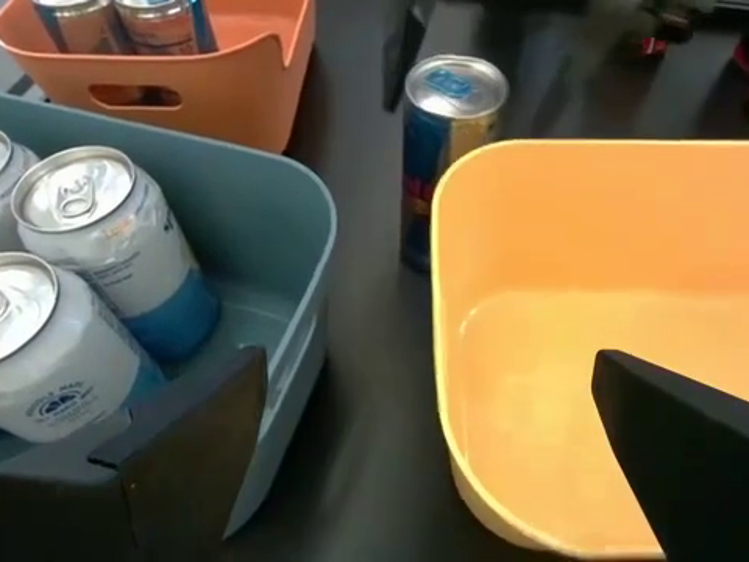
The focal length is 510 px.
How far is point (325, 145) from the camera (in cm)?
43.3
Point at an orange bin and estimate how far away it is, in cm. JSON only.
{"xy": [681, 252], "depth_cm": 29.8}
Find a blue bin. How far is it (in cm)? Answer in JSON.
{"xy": [250, 202], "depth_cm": 27.2}
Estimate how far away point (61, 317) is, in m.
0.197
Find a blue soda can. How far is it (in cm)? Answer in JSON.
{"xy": [454, 85], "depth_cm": 25.9}
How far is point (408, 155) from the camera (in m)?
0.283
